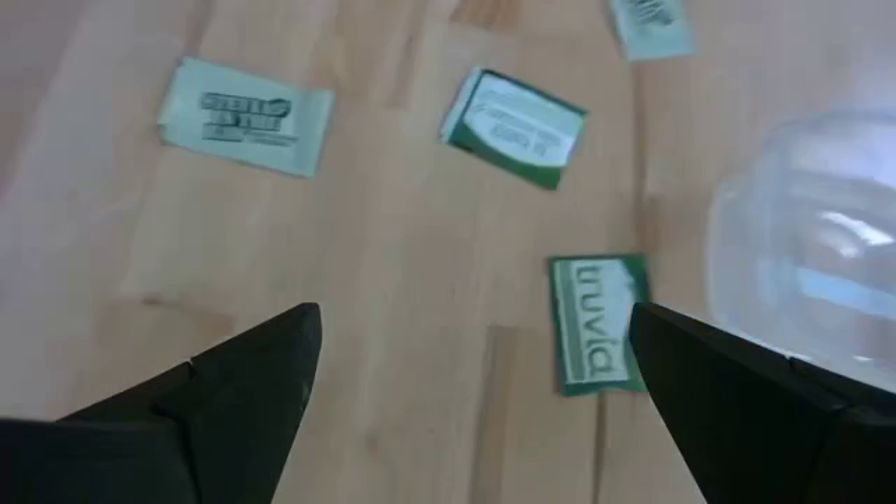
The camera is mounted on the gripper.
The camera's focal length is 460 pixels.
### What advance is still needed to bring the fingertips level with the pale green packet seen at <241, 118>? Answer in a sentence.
The axial distance from the jaws to the pale green packet seen at <241, 118> is 3.6 inches.

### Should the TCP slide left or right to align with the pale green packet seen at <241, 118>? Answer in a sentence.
To center on the pale green packet seen at <241, 118>, the arm must translate left.

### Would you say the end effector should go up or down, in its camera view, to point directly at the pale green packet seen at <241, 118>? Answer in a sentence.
In image space, the end effector points at the pale green packet seen at <241, 118> after moving up.

